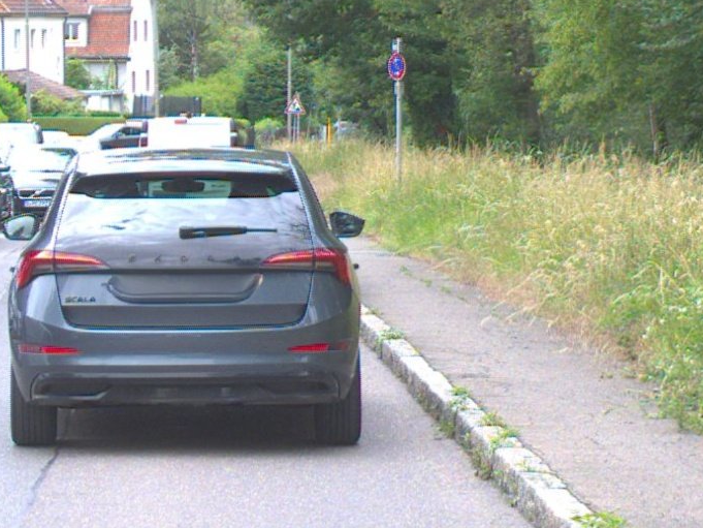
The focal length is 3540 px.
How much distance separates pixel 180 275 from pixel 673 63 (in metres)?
34.5

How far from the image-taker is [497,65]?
77167 mm

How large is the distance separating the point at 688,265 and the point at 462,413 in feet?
11.3

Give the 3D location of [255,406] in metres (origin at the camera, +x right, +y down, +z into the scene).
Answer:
(-0.44, 0.65, 16.20)

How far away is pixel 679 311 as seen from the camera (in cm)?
2178

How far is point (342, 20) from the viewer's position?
256 ft

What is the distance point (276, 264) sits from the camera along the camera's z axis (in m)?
15.6

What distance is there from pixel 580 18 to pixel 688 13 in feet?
30.6

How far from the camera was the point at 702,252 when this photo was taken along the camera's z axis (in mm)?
21449

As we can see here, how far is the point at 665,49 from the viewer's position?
1912 inches

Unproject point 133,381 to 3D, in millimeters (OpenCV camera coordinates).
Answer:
(-993, 531, 16083)

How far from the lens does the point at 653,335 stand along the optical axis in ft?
72.9

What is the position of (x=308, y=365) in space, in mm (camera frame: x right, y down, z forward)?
(-200, 459, 16128)

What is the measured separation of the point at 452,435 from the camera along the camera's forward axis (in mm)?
18367

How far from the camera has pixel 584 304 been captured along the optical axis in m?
26.8

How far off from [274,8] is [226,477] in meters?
62.1
